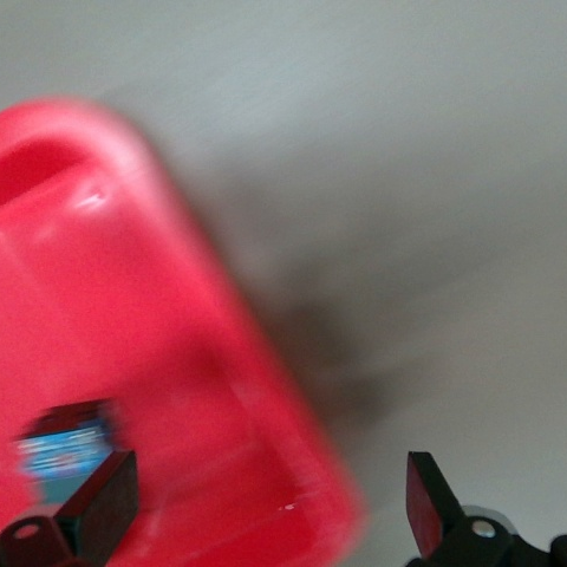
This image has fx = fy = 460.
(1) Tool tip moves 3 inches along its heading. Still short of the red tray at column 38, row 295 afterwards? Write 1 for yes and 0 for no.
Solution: 0
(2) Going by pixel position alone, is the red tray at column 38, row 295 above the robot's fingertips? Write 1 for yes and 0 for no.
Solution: 1
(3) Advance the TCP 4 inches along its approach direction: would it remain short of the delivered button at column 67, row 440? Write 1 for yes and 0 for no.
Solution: 0
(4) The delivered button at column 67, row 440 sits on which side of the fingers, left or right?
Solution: left
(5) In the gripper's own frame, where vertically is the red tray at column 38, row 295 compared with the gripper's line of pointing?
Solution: 2.1 inches up
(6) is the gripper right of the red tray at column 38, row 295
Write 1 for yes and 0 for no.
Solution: 1
